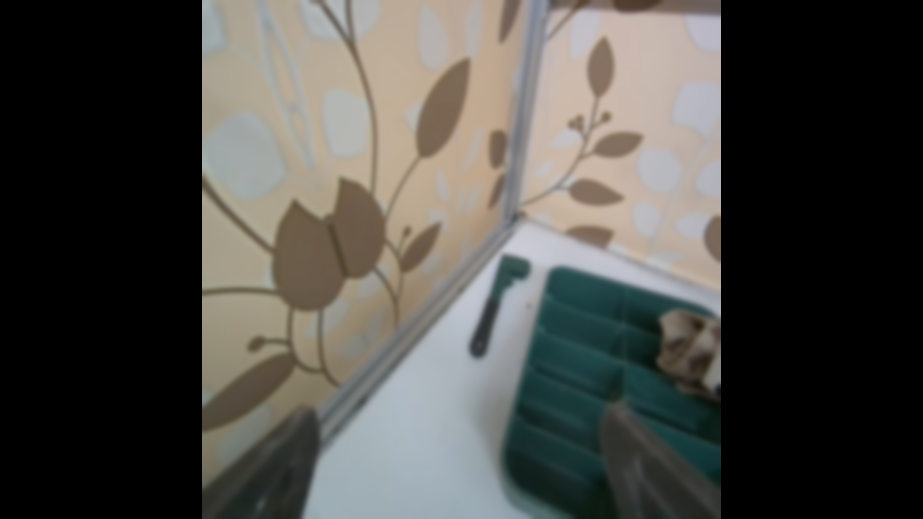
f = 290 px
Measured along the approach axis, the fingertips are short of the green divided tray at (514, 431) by 15.1cm.
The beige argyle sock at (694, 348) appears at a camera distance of 33.0cm.
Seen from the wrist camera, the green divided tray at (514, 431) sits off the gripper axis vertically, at 22.6cm down.
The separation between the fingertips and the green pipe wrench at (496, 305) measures 41.1cm.
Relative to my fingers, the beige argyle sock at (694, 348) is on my right.
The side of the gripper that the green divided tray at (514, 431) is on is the right.
